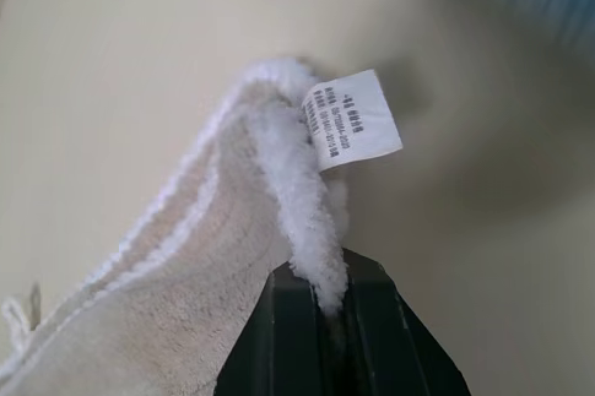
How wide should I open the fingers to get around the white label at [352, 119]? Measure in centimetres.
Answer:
about 1.6 cm
